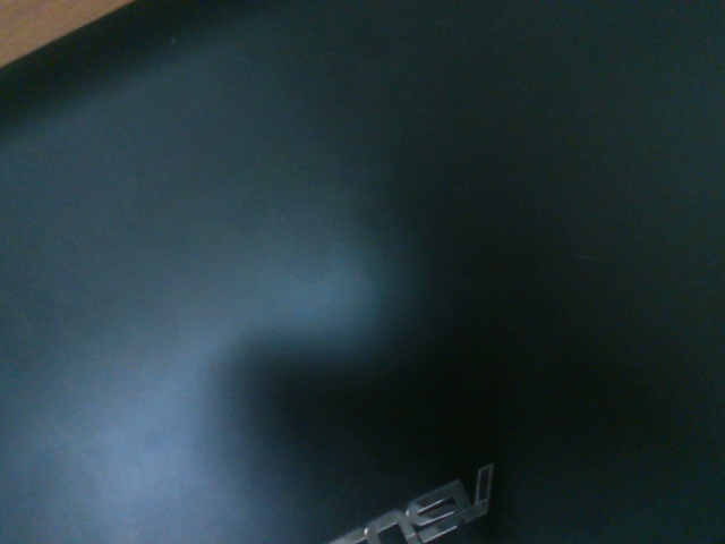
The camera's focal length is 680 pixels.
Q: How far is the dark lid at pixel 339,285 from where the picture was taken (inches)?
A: 8.5 in
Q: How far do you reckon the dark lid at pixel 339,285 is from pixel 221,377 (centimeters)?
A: 4.7 cm
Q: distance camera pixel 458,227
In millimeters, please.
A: 214 mm
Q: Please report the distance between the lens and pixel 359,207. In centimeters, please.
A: 21.3 cm
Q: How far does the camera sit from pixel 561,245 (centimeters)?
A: 21.5 cm
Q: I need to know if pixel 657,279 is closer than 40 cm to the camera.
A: Yes
